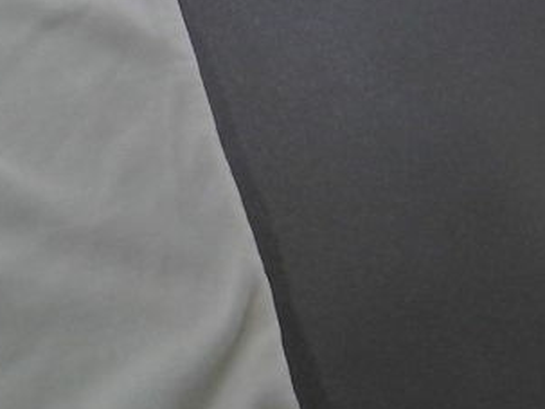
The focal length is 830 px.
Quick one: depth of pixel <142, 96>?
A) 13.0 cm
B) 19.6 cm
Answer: B
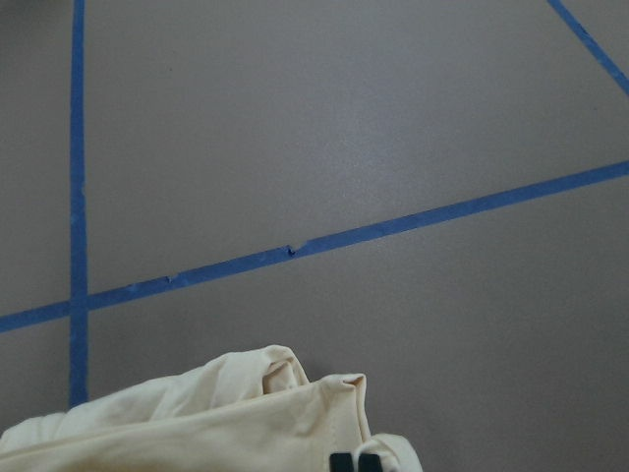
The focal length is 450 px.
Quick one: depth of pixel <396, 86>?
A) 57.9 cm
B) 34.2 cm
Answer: B
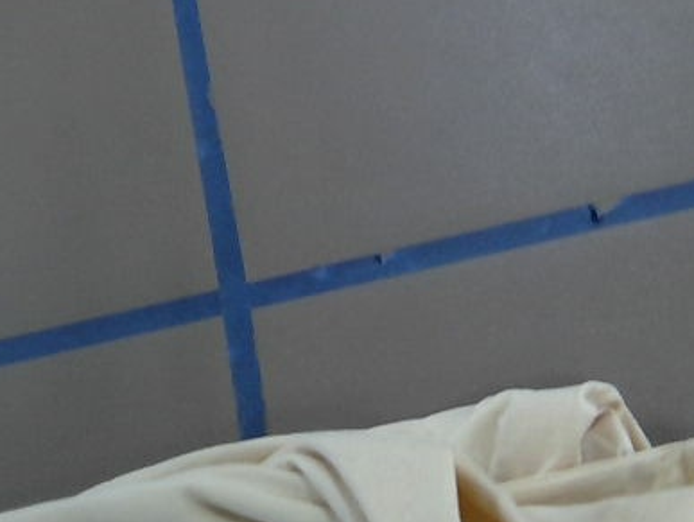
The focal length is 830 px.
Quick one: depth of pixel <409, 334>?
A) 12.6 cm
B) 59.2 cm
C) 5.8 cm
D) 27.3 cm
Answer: D
